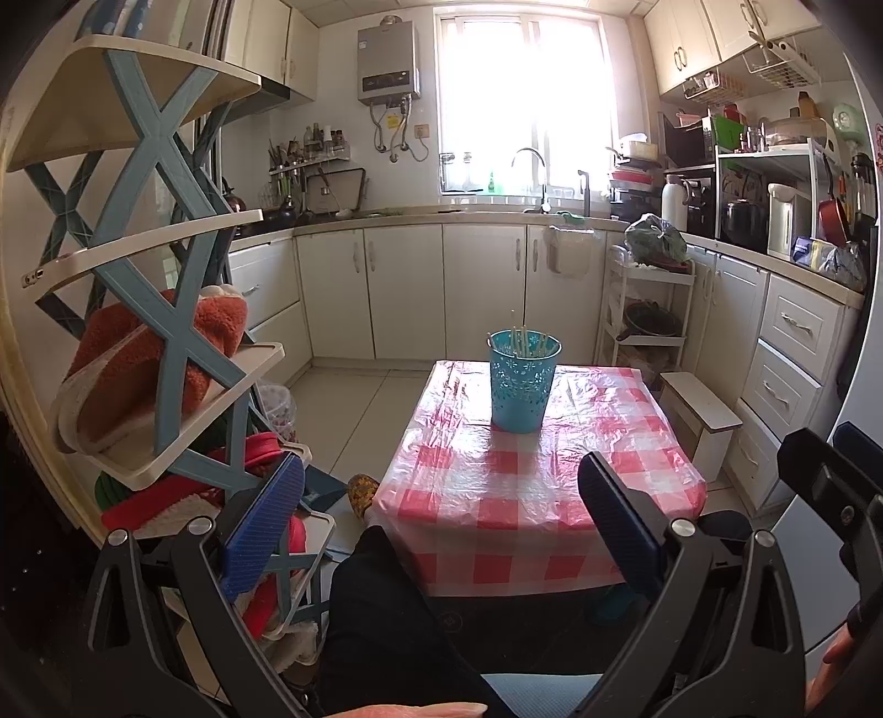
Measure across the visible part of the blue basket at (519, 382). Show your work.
Actual size ≈ 10.8 cm
Edges: (490, 381), (552, 381)
Size in the image = 552 - 490 = 62 px
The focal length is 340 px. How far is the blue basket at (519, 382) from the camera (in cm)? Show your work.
Distance from the camera = focal length × actual size / size in the image = 340 × 10.8 / 62 = 59.2 cm
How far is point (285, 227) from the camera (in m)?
1.59
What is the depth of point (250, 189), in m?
1.75
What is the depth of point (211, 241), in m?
0.25
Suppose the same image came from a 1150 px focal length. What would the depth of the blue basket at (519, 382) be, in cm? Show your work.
Distance from the camera = focal length × actual size / size in the image = 1150 × 10.8 / 62 = 200.3 cm
